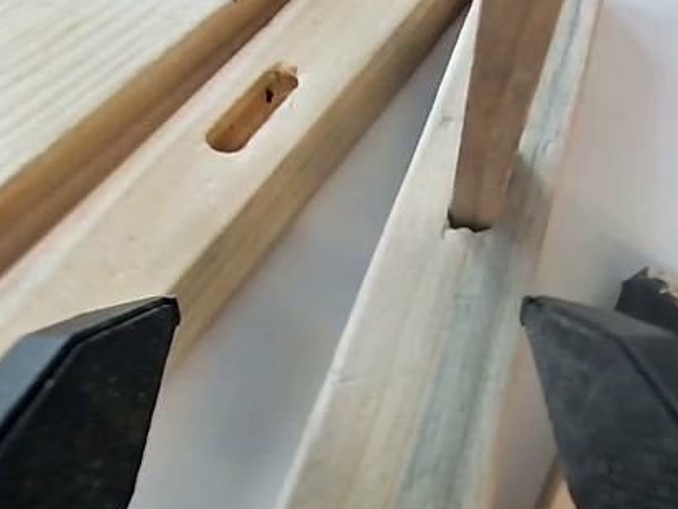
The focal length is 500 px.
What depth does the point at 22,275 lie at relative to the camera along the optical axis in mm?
114

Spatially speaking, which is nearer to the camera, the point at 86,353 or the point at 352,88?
the point at 86,353

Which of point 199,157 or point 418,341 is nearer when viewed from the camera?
point 418,341

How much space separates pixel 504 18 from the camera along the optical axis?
0.220 ft

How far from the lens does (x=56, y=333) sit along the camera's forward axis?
74mm

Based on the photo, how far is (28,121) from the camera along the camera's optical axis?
0.422ft

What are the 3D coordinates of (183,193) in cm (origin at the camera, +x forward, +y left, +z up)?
(12.4, 3.7, 1.5)

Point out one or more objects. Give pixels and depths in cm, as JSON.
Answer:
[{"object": "leg", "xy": [428, 402], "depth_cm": 9.4}]

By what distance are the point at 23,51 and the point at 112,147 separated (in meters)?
0.036

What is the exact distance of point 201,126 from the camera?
13.4 cm

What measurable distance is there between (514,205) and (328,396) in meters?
0.061

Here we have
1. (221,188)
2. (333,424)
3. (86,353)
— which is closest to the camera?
(86,353)

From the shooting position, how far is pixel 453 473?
87mm

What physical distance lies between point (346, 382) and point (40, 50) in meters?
0.121

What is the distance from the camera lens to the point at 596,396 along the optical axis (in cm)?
7.2

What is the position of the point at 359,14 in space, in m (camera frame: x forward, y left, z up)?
(0.154, -0.006, 0.072)

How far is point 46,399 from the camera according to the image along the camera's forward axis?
0.063 m

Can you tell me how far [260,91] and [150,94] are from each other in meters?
0.029
